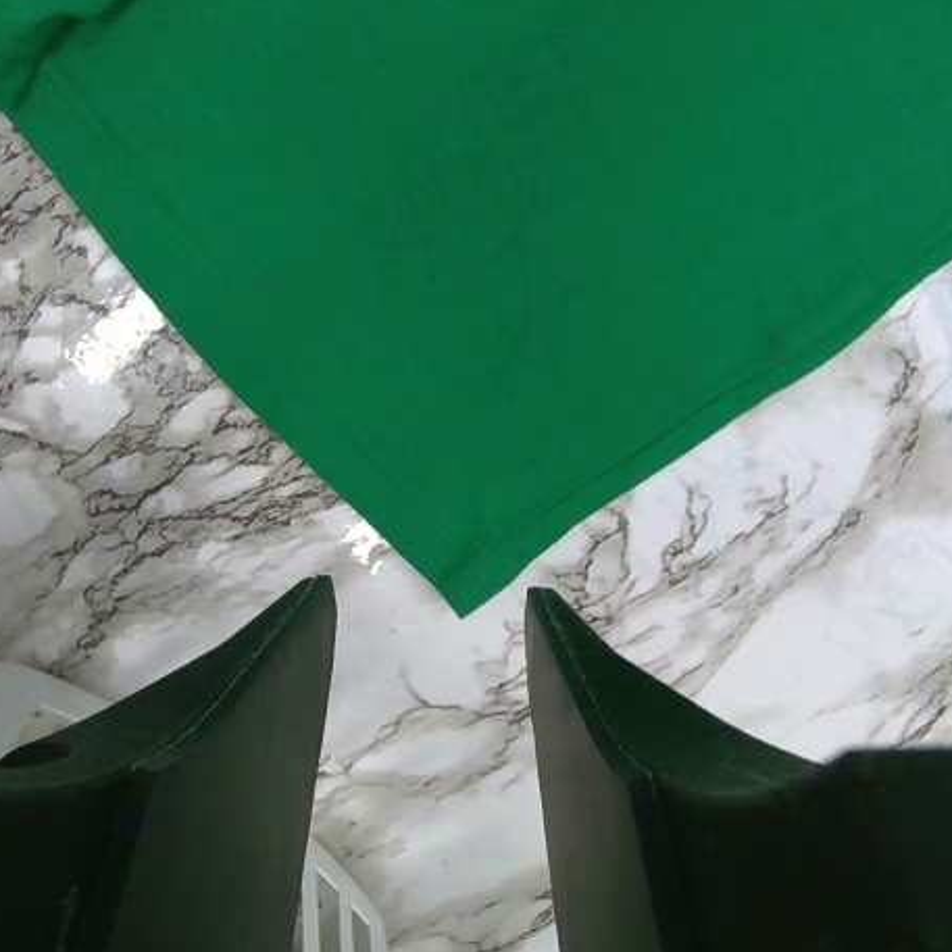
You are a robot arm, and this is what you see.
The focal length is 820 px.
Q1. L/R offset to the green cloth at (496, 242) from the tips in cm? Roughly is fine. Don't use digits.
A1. two centimetres to the right

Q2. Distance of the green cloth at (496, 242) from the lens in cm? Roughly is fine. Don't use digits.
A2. twenty-three centimetres

